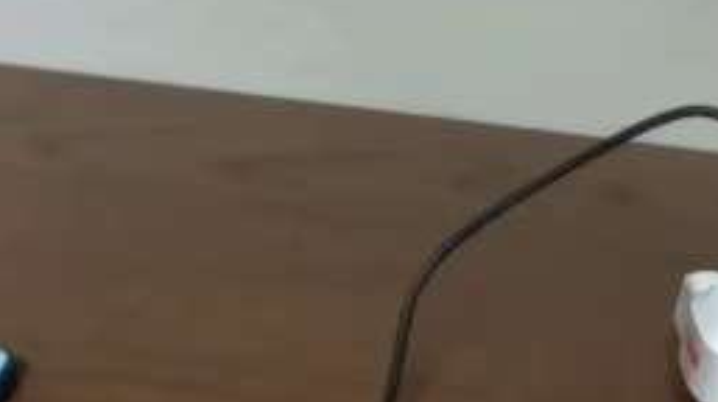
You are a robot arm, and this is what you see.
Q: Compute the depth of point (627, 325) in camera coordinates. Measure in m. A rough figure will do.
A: Roughly 0.40 meters.
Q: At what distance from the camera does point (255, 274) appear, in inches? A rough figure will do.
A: Roughly 17 inches.
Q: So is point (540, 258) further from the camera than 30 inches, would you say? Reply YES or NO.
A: NO.
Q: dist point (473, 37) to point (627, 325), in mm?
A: Roughly 243 millimeters.
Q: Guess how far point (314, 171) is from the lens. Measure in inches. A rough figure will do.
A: Roughly 21 inches.
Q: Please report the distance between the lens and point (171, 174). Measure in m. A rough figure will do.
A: Roughly 0.52 meters.
